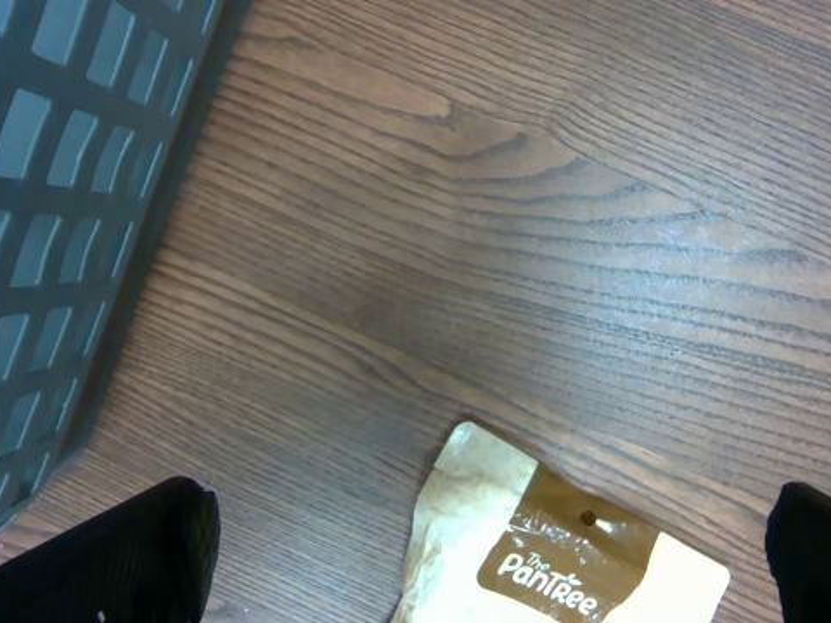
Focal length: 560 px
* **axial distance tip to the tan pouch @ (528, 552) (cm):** 12.1
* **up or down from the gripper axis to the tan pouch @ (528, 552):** down
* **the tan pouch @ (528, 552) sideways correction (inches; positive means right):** +0.9
